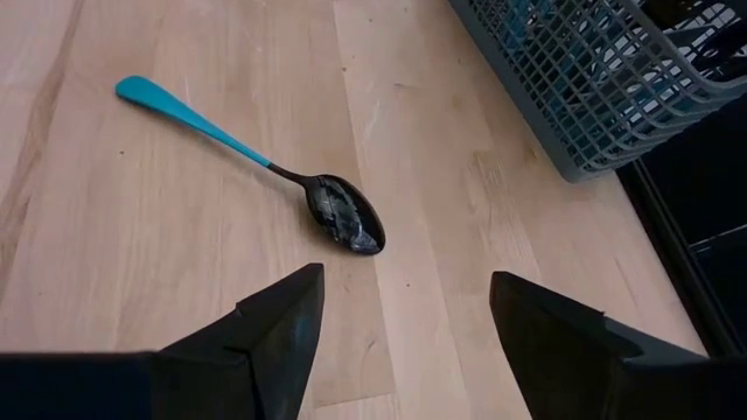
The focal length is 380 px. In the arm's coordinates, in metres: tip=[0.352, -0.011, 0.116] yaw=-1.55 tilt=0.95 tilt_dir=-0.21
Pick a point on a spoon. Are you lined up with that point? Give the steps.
Spoon: pixel (340, 212)
Where the gripper would land if lowered straight down: (326, 358)
Offset right in the image ≈ -0.001 m
Offset up in the image ≈ 0.084 m
Image right, in the arm's axes = (cos(yaw), sin(yaw)) = (cos(-1.55), sin(-1.55)) = (0.021, -1.000)
Image up, in the arm's axes = (-sin(yaw), cos(yaw)) = (1.000, 0.021)
Move = offset right * image right + offset up * image up = -0.001 * (0.021, -1.000) + 0.084 * (1.000, 0.021) = (0.084, 0.003) m
Target = tip + move = (0.352, -0.011) + (0.084, 0.003) = (0.436, -0.008) m
Distance to move = sqrt(0.084^2 + 0.003^2) = 0.084 m
Lined up (within 0.02 m)? 0.084 >= 0.02, so no
